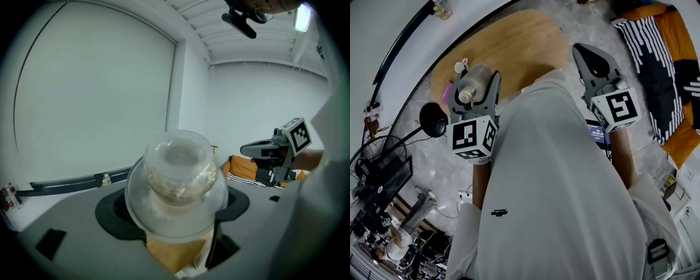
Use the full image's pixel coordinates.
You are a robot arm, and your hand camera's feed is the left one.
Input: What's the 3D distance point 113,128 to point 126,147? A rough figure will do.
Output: 0.24m
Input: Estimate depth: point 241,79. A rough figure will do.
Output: 1.31m
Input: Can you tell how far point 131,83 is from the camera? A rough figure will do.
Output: 0.71m
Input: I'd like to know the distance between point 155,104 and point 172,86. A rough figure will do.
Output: 0.42m
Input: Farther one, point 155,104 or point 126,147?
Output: Point 155,104
